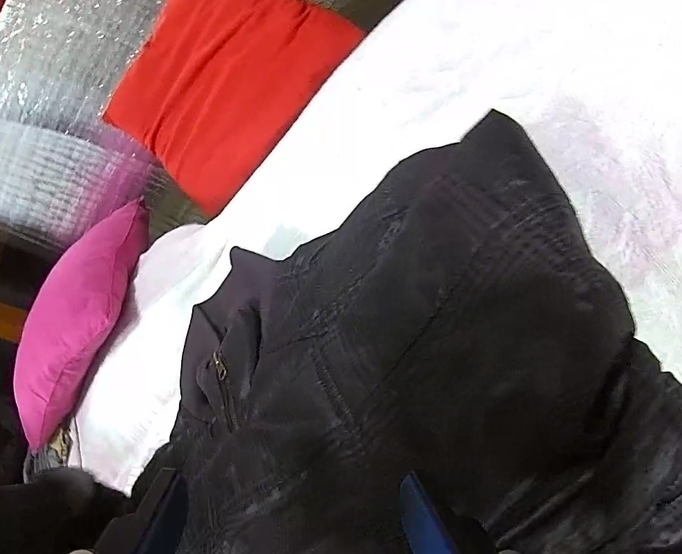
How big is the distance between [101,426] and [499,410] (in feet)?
2.22

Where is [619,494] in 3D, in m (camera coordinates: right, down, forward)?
(0.089, 0.060, 0.098)

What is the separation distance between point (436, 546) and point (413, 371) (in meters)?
0.11

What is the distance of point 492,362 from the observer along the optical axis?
155 mm

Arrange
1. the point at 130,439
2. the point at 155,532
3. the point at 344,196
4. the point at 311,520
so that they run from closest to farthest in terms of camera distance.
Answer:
the point at 155,532, the point at 311,520, the point at 344,196, the point at 130,439

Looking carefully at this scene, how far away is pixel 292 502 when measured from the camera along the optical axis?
20.5 cm

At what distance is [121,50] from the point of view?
0.67 m

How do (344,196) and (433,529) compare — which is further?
(344,196)

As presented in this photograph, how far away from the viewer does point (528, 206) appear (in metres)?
0.17

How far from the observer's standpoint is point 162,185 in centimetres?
89.5

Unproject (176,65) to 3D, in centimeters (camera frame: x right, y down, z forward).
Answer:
(-26.8, -38.5, 64.3)

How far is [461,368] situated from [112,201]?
0.94m

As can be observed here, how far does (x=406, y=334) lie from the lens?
0.20 metres

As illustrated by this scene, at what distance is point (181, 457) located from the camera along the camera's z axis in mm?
341

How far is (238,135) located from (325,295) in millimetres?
449

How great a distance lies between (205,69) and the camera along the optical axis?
625 mm

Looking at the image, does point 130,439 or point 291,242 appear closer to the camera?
point 291,242
